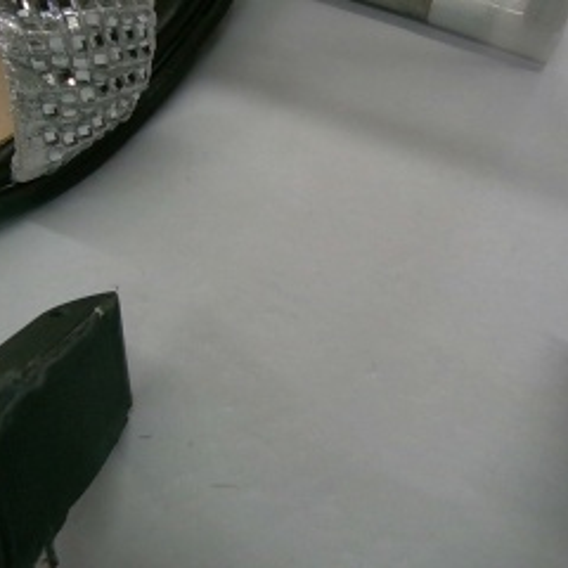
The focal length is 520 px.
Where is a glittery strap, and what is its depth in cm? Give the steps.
Pixel: (76, 43)
Edge pixels: (10, 91), (143, 91)
Span in pixels = 143 − 10 = 133 px
True span ≈ 2.6 cm
Depth = focal length × true span ÷ span in pixels = 520 × 2.6 ÷ 133 = 10.2 cm
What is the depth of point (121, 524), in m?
0.091
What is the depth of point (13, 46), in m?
0.089
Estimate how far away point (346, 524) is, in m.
0.092
